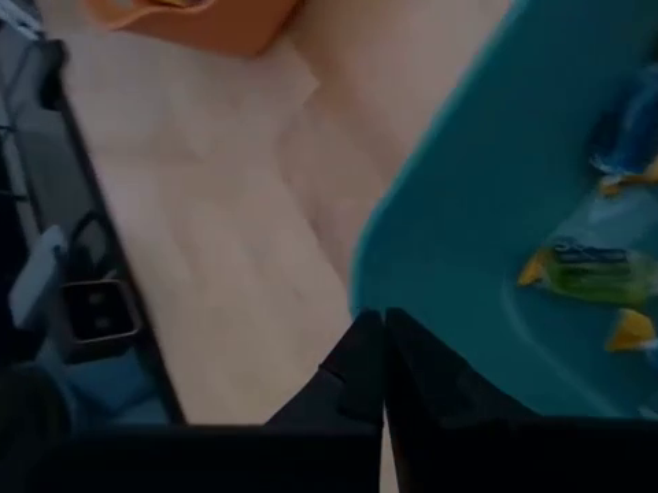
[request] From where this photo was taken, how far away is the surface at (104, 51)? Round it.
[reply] Around 0.35m.
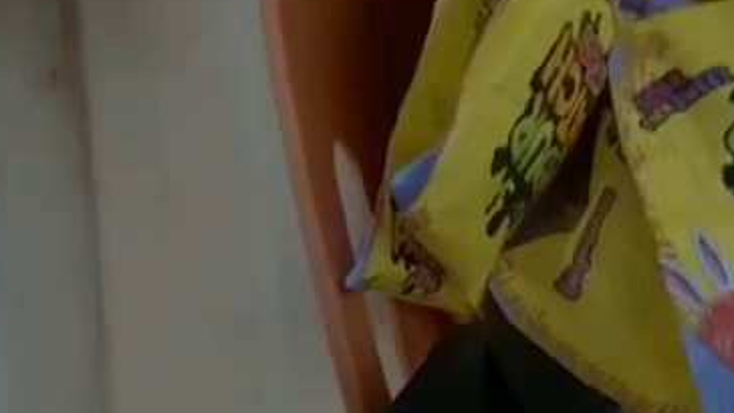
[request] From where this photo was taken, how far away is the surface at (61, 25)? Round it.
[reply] Around 0.19m.
